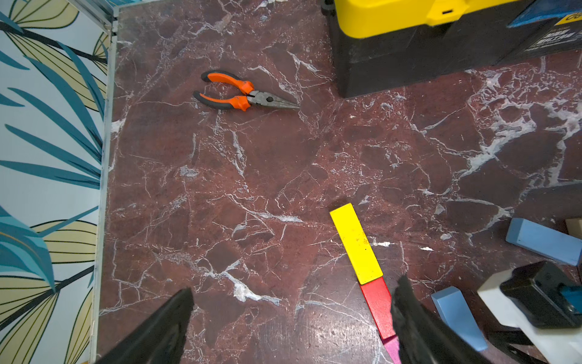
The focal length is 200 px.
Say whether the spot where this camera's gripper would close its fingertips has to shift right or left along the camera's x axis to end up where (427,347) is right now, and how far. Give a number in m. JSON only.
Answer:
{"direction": "right", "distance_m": 0.047}

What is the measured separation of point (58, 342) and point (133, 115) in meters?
0.348

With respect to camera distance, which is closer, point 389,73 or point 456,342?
point 456,342

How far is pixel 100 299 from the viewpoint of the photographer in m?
0.307

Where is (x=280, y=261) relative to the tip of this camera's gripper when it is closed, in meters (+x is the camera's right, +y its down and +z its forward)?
(-0.014, 0.052, 0.184)

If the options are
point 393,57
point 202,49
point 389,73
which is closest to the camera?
point 393,57

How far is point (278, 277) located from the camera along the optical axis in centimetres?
27.7

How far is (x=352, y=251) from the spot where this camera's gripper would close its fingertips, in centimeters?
18.0

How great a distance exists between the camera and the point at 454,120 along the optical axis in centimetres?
27.2

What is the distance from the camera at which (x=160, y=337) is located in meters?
0.072

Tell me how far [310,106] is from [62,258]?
44.9 cm

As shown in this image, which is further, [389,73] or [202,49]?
[202,49]

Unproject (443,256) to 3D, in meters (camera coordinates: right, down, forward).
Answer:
(0.191, 0.089, 0.255)

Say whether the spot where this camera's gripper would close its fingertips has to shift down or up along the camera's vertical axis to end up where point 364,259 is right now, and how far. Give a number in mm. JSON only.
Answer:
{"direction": "down", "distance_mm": 40}

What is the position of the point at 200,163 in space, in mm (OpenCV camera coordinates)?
(-138, -26, 312)

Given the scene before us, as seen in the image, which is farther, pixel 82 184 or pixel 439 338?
pixel 82 184

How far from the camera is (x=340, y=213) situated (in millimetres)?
263

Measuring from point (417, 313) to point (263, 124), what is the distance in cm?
27.7

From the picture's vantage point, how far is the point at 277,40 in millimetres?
320

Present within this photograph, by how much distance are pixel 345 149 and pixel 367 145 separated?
0.030 m

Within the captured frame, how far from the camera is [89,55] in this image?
0.386 meters

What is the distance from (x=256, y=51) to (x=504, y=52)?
322 millimetres

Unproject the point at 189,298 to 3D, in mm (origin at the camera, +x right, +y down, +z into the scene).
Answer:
(-47, 51, 94)

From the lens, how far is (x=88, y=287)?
0.356 metres

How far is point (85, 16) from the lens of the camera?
1.256 ft

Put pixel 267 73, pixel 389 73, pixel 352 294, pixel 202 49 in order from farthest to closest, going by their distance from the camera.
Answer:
pixel 202 49 > pixel 267 73 > pixel 352 294 > pixel 389 73

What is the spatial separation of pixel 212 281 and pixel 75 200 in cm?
28.2
